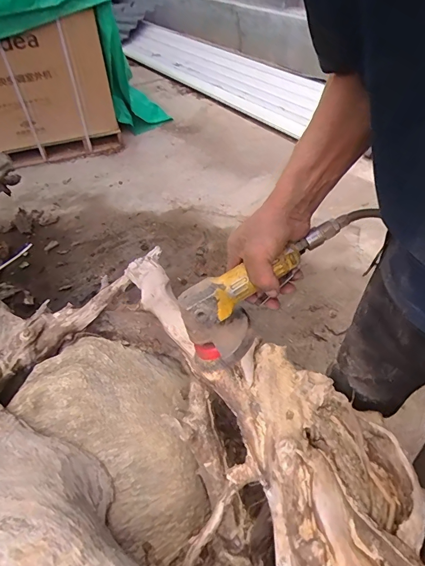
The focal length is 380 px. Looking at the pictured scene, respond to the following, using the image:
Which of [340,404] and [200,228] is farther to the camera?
[200,228]

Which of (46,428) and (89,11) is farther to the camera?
(89,11)

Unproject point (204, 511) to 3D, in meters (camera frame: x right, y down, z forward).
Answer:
(-0.017, 0.466, 0.780)

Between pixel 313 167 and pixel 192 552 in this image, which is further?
pixel 192 552

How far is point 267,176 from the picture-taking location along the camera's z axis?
7.271 feet

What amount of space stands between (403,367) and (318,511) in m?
0.249

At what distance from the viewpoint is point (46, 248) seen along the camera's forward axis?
6.098ft

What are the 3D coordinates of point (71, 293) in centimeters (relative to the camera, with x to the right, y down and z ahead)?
(-58.9, 4.3, 160.1)

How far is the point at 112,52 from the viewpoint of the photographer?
2.372 metres

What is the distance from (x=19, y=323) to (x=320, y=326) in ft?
3.309

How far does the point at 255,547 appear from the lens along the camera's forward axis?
26.87 inches

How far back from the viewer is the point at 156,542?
0.729 meters

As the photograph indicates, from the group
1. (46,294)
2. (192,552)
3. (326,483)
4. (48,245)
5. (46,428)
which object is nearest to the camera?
(326,483)

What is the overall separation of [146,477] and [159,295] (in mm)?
357

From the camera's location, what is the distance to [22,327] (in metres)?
0.854

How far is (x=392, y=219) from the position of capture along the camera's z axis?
0.362m

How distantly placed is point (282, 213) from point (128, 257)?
1452 mm

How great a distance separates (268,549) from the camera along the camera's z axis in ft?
2.272

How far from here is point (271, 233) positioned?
0.446 metres

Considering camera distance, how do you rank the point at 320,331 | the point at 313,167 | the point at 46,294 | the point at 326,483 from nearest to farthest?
the point at 313,167 → the point at 326,483 → the point at 320,331 → the point at 46,294

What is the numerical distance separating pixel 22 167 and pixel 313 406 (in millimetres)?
2599

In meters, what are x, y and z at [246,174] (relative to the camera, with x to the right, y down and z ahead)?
(0.201, -0.643, 2.264)

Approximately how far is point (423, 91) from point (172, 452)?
740mm
